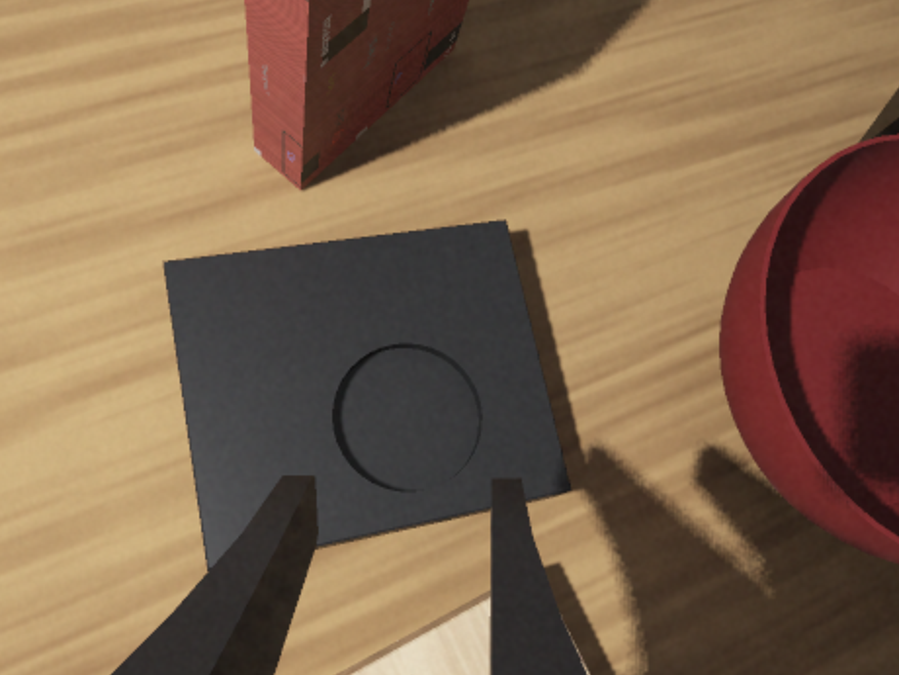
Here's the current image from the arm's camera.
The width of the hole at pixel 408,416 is 3.7 centimeters.
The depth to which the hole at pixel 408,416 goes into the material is 0.5 centimeters.
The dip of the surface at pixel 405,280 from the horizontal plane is 0°.
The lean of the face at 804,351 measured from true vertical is 90°.
